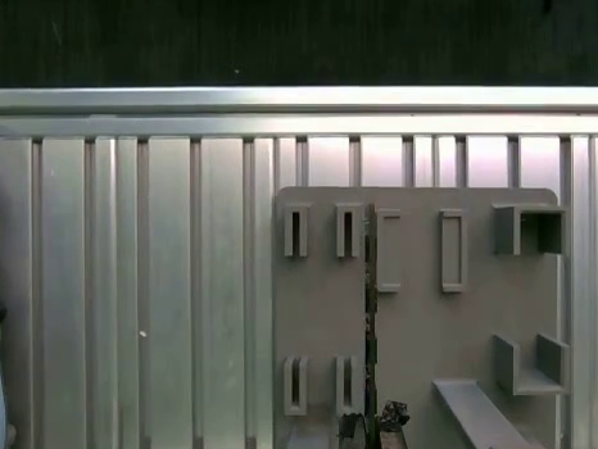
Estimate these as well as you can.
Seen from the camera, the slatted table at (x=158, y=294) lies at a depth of 38.5 centimetres.
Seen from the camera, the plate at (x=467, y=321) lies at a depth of 36.4 centimetres.
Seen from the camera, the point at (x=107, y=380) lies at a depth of 38.9 centimetres.
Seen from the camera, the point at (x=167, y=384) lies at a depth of 38.6 centimetres.
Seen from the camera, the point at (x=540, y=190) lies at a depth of 36.2 centimetres.
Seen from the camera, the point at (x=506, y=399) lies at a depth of 36.3 centimetres.
